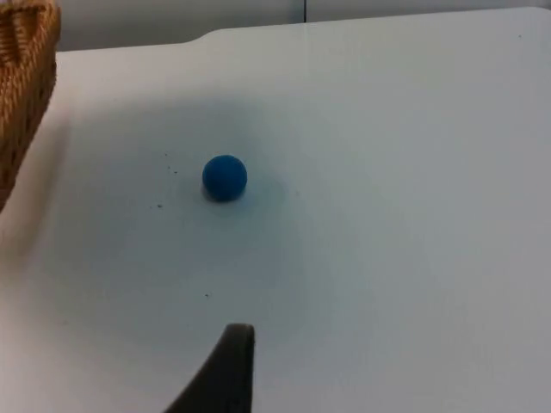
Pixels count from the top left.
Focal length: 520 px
Q1. How far away does the spot at pixel (154, 303) sit from the point where this was shot? Answer in cm. No need to be exact. Just the number.
A1. 45

Q2. is the spot at pixel (469, 276) nearer to camera compared to the spot at pixel (446, 151)
Reply YES or NO.
A2. YES

Q3. Camera distance of the spot at pixel (302, 76)? Answer in cm. No need to be exact. Just the number.
A3. 66

Q4. Give me the depth of the spot at pixel (95, 358). Answer in cm. No need to be exact. Just the number.
A4. 42

